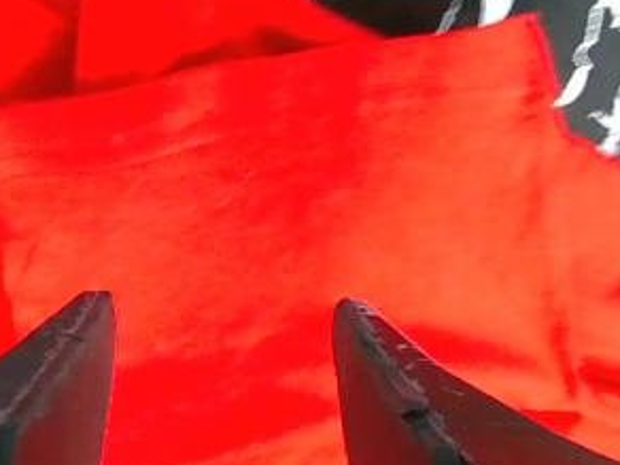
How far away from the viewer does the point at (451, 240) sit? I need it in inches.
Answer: 10.2 in
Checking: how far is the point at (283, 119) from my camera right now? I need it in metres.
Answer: 0.218 m
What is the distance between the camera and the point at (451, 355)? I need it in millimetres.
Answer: 275 mm
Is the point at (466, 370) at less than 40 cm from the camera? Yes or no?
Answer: yes
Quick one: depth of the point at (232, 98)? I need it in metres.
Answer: 0.211 m
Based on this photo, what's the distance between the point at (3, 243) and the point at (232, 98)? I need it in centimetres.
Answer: 7.2 cm
